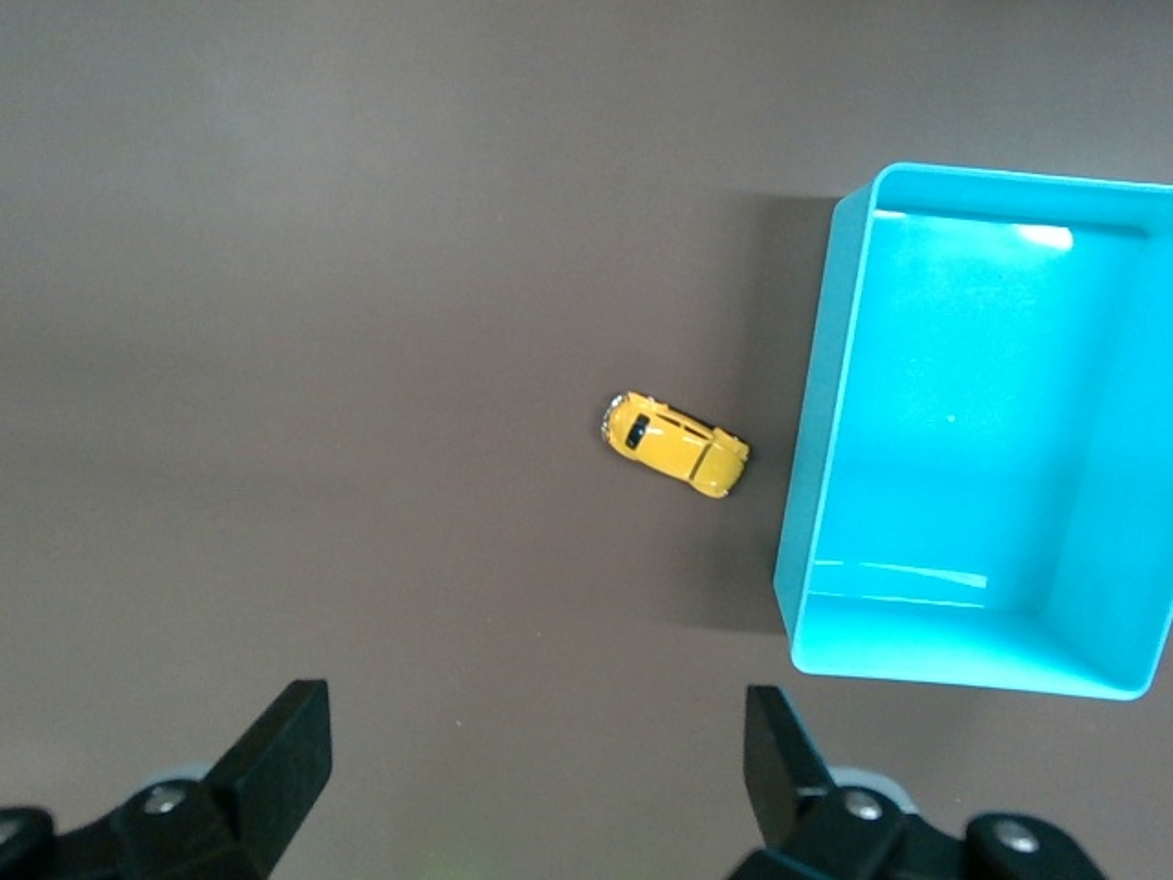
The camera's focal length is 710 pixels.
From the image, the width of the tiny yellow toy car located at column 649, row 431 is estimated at 0.045 meters.
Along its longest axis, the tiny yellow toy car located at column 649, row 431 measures 0.107 meters.
